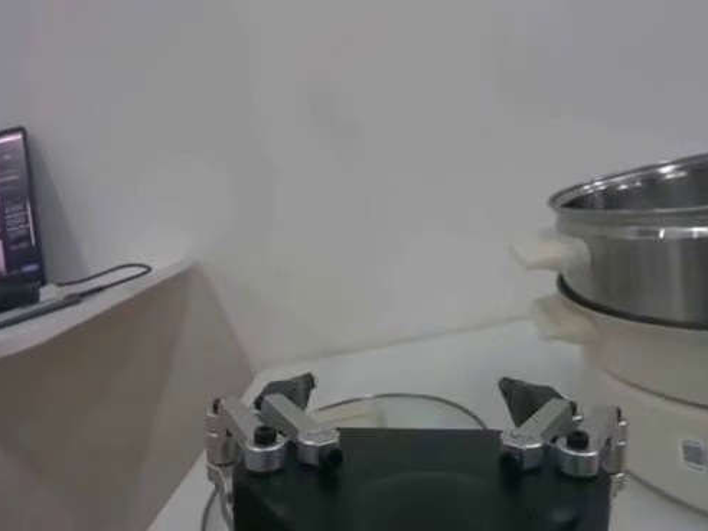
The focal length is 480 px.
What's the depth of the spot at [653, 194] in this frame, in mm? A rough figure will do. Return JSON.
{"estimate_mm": 465}
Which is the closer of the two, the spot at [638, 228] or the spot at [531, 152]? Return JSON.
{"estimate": "spot at [638, 228]"}
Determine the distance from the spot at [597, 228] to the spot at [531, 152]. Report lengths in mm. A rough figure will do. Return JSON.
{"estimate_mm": 407}
